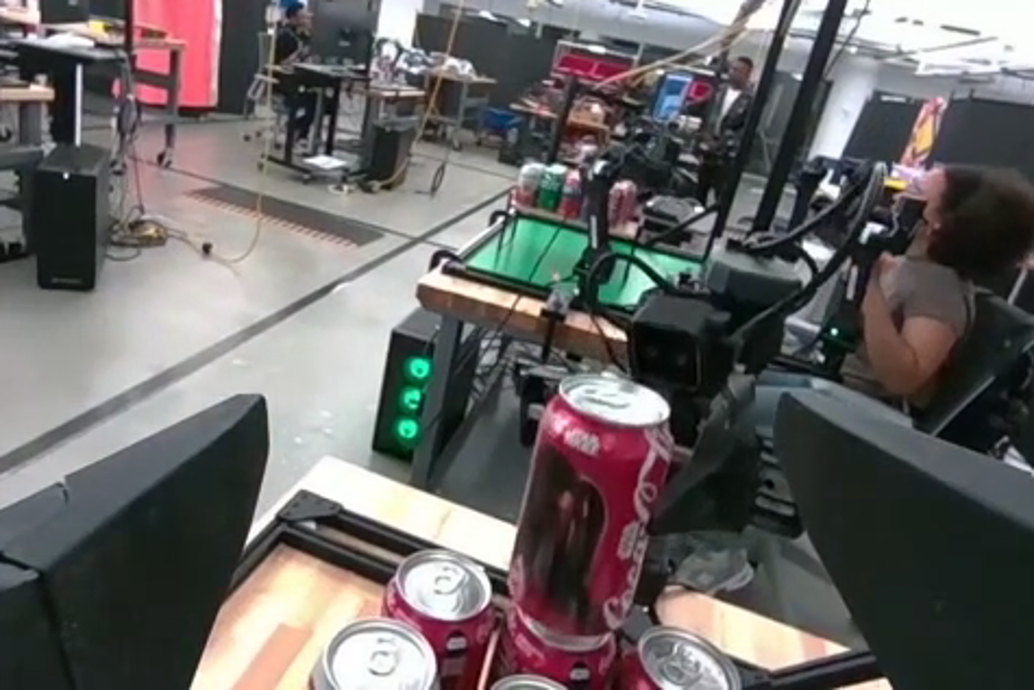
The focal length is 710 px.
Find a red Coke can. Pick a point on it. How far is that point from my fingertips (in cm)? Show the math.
Where the fingertips would meet: at (529, 427), depth ~ 11.0 cm
Red Coke can: at (660, 656), depth ~ 37.2 cm
Ahead = object depth - fingertip depth = 37.2 - 11.0 = 26.2 cm
Right of the fingertips ~ 9.4 cm
Down from the fingertips ~ 16.8 cm
Total distance = sqrt(ahead**2 + right**2 + down**2) = sqrt(26.2**2 + 9.4**2 + 16.8**2) = 32.5 cm
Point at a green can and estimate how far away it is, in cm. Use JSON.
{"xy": [554, 177], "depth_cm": 218.7}
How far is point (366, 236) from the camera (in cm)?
500.5
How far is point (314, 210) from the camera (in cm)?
532.9
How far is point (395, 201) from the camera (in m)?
5.884
